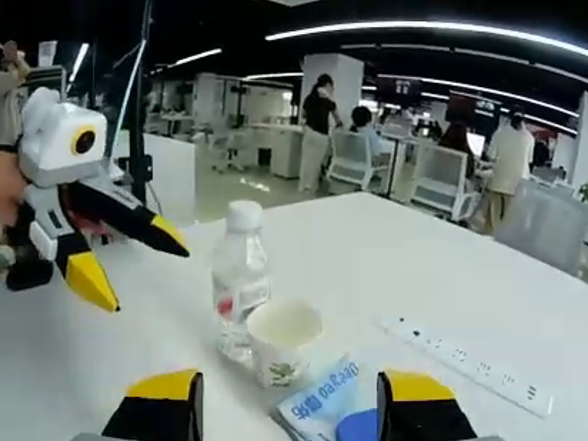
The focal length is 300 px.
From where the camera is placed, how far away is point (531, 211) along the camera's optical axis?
43.27 inches

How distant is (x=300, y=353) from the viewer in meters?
0.244

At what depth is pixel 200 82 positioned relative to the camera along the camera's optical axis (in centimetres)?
485.7

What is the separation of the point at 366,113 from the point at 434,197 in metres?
1.113

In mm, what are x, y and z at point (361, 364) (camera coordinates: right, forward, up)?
(81, 318, -168)

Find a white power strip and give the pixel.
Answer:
[465,366]

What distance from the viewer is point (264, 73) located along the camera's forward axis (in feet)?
17.363

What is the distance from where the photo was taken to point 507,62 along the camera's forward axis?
12.332ft

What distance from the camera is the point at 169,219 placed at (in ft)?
6.563

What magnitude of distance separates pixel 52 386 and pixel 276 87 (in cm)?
577.6

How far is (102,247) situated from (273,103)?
5.238 m

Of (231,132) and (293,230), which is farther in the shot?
(231,132)

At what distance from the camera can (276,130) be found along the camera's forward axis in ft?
14.341

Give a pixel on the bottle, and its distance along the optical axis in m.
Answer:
(240, 280), 0.270 m

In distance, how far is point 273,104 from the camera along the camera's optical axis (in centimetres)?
525.5

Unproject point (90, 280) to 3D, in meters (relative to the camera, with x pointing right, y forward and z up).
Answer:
(-0.136, 0.165, -0.038)

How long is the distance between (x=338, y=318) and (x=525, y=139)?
2.480 m

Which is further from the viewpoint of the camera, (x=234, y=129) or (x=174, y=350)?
(x=234, y=129)

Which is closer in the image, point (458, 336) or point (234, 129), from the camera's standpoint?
point (458, 336)
